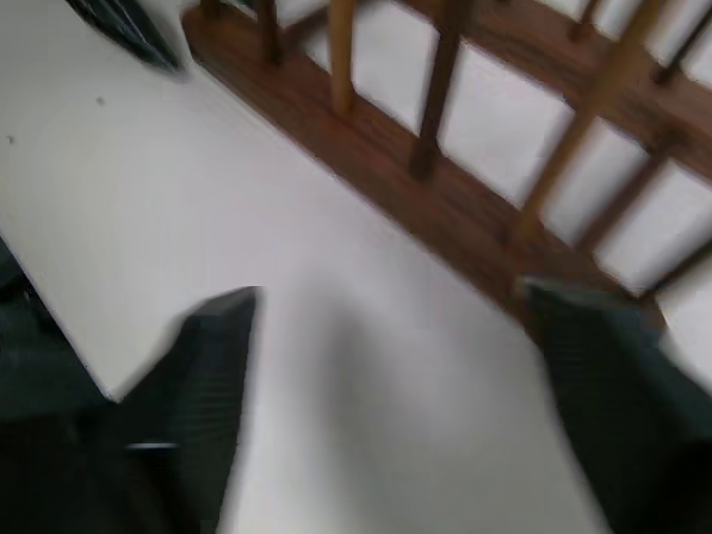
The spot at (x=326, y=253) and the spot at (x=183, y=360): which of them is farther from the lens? spot at (x=326, y=253)
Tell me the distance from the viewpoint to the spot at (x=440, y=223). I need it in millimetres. 154
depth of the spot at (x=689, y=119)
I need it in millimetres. 173
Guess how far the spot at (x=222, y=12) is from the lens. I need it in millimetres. 197
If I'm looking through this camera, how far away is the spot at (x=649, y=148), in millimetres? 187
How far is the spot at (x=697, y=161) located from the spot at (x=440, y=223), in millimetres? 107
